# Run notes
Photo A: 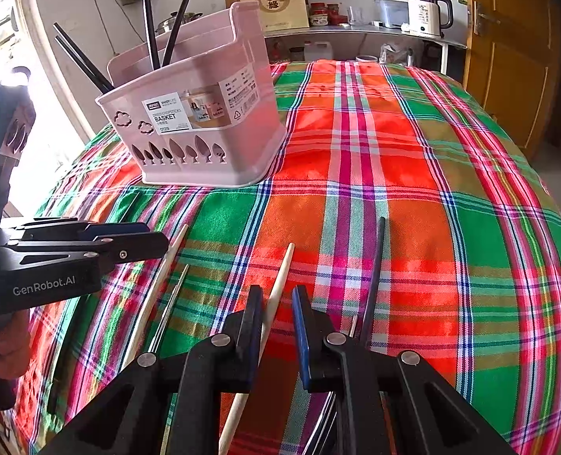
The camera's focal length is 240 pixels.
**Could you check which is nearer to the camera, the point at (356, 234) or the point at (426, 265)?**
point at (426, 265)

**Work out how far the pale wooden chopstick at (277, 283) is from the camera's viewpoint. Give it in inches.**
5.2

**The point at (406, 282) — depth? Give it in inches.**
4.7

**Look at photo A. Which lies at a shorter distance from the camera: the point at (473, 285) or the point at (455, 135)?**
point at (473, 285)

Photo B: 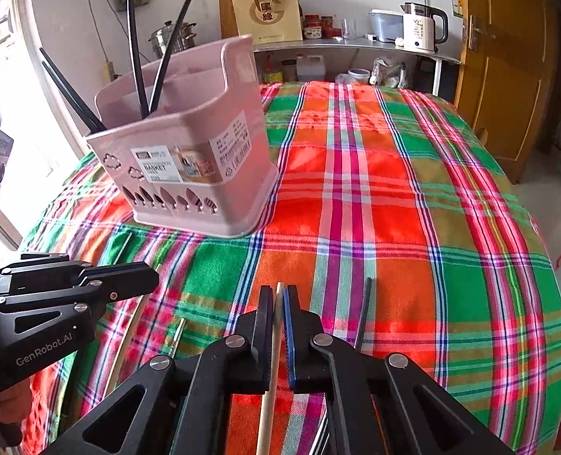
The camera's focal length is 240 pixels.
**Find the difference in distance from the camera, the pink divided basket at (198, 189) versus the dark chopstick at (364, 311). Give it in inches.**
1.0

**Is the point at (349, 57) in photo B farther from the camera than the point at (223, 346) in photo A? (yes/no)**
yes

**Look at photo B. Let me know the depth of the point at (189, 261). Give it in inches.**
7.2

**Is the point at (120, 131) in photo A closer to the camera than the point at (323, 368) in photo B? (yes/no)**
no

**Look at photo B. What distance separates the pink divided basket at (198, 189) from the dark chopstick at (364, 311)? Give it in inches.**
5.5

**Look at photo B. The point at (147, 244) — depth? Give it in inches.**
7.9

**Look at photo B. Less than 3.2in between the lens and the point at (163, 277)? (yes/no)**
no

